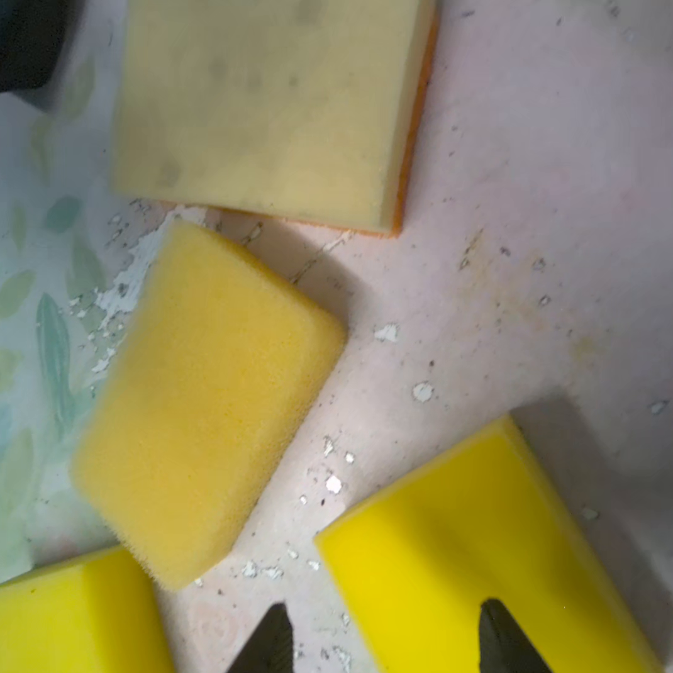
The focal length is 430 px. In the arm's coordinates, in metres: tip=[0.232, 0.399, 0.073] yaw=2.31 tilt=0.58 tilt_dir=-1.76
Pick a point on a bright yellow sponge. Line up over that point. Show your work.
Bright yellow sponge: at (497, 575)
Going straight down, the gripper lands at: (413, 567)
Error right in the picture ≈ 0.023 m
Error up in the picture ≈ 0.001 m
Picture right, in the arm's axes = (cos(yaw), sin(yaw)) = (cos(2.31), sin(2.31)) = (-0.674, 0.739)
Picture up, in the arm's axes = (-sin(yaw), cos(yaw)) = (-0.739, -0.674)
Move = error right × picture right + error up × picture up = 0.023 × (-0.674, 0.739) + 0.001 × (-0.739, -0.674) = (-0.016, 0.016) m
New position = tip + move = (0.232, 0.399) + (-0.016, 0.016) = (0.216, 0.415) m
Length of the move = √((-0.016)² + 0.016²) = 0.023 m
Lined up to begin with (within 0.02 m)? 0.023 ≥ 0.02, so no
